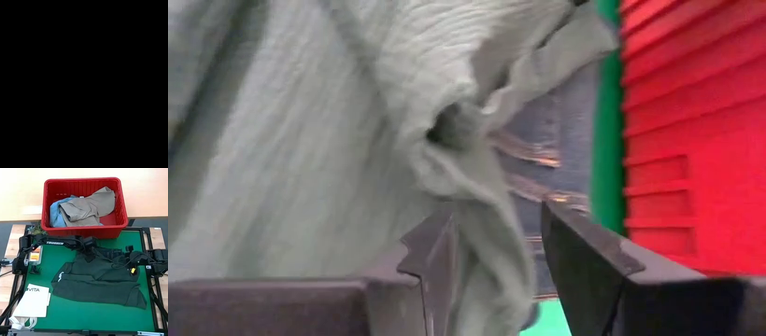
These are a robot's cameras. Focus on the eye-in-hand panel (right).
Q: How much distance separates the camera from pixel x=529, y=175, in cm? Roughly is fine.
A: approx. 20 cm
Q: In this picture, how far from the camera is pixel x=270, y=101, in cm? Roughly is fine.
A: approx. 15 cm
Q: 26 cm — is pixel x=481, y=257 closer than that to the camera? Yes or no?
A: yes
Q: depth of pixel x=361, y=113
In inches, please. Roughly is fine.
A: approx. 7 in
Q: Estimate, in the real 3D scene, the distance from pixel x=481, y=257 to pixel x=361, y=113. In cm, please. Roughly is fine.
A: approx. 10 cm
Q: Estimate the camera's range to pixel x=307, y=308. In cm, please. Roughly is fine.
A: approx. 4 cm
